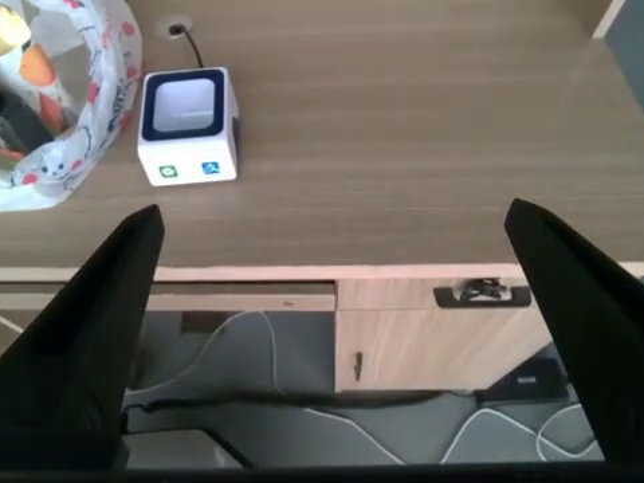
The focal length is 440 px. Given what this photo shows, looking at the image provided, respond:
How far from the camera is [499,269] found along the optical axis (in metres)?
0.429

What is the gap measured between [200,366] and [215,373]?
43 mm

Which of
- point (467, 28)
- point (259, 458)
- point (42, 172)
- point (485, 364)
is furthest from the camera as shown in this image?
point (259, 458)

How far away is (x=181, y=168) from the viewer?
44.8cm

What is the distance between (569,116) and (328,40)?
31.7 centimetres

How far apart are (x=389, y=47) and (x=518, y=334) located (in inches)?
17.57

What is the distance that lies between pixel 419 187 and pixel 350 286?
12.9 centimetres

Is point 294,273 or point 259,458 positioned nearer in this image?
point 294,273

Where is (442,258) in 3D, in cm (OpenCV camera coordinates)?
(11.4, 1.6, 42.5)

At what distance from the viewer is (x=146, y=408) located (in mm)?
1025

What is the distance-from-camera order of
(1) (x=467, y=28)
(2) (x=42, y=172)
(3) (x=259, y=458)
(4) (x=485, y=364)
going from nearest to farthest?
(2) (x=42, y=172)
(1) (x=467, y=28)
(4) (x=485, y=364)
(3) (x=259, y=458)

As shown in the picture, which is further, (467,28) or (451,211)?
(467,28)

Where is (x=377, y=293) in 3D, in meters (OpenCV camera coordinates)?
(0.063, 0.059, 0.508)

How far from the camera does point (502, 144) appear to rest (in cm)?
50.1

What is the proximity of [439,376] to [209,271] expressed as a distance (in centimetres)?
57.9

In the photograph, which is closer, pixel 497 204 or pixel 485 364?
pixel 497 204

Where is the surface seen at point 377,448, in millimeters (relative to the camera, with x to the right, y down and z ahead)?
(123, 462, 985)

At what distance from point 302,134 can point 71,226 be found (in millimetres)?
269

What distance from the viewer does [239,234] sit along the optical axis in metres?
0.438

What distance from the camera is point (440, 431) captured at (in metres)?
1.009

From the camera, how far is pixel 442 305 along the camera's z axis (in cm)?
49.8

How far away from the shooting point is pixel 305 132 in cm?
51.1

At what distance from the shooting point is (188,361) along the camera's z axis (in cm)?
107.9
